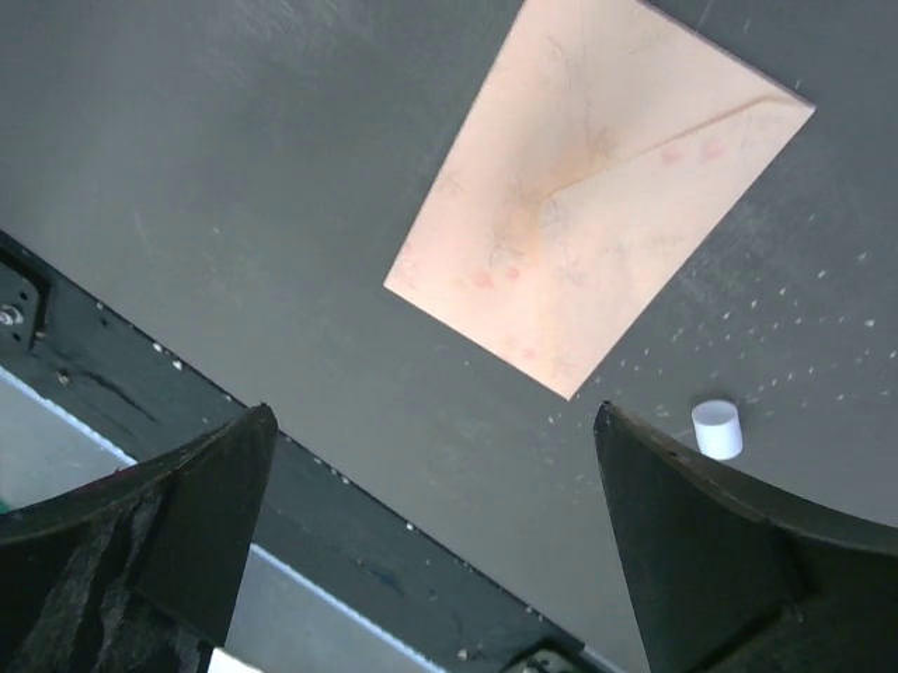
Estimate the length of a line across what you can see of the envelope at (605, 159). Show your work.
Physical size ≈ 15.9 cm
Opposite edges: (488, 349), (686, 29)
Size in the image = √((686 - 488)² + (349 - 29)²) = 376 px
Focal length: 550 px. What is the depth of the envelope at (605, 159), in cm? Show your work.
Depth = focal length × physical size / size in the image = 550 × 15.9 / 376 = 23.3 cm
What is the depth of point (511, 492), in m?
0.33
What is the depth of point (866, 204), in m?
0.21
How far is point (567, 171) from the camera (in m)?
0.23
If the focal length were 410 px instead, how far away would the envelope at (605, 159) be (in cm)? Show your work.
Depth = focal length × physical size / size in the image = 410 × 15.9 / 376 = 17.3 cm
